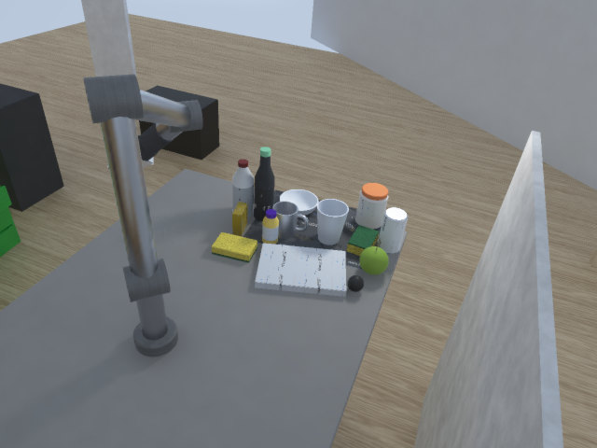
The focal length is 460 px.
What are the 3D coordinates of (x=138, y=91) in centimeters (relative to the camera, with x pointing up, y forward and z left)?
(20.6, 71.6, 25.0)

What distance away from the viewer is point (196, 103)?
1.086 meters

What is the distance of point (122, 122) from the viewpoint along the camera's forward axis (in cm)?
73.1

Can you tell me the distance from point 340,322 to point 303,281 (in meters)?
0.147

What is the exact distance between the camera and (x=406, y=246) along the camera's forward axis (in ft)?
8.507

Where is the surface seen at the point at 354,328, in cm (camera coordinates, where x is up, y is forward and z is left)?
(-24.8, 109.1, -13.4)

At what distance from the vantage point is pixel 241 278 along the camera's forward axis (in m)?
1.199

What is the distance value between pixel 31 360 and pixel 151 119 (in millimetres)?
564

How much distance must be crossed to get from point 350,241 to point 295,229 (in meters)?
0.166

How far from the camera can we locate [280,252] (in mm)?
1263

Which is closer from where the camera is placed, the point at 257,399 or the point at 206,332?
the point at 257,399

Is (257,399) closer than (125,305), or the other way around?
(257,399)

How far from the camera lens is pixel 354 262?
4.206ft

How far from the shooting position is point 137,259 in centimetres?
85.3

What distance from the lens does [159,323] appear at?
95.6cm

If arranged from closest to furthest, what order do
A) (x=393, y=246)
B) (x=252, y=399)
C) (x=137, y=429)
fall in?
(x=137, y=429) → (x=252, y=399) → (x=393, y=246)

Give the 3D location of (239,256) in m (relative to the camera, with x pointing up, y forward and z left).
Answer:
(-0.087, 1.244, 0.161)

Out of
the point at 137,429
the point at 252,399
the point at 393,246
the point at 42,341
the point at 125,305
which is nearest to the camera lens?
the point at 137,429

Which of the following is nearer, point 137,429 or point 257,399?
point 137,429

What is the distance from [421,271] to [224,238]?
1.450 m

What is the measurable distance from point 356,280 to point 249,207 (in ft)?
1.400

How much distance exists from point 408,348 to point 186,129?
4.637 ft

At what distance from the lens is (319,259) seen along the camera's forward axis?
49.21 inches
